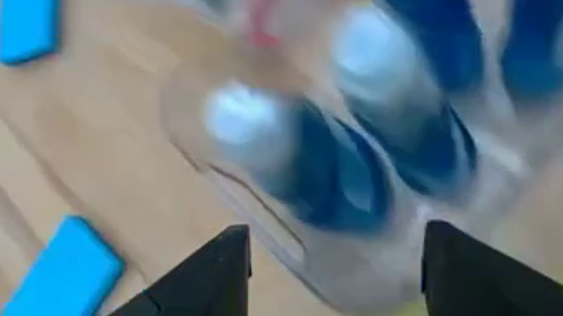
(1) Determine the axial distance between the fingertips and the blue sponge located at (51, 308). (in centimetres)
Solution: approx. 24.3 centimetres
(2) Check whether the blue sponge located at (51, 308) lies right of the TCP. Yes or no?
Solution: no
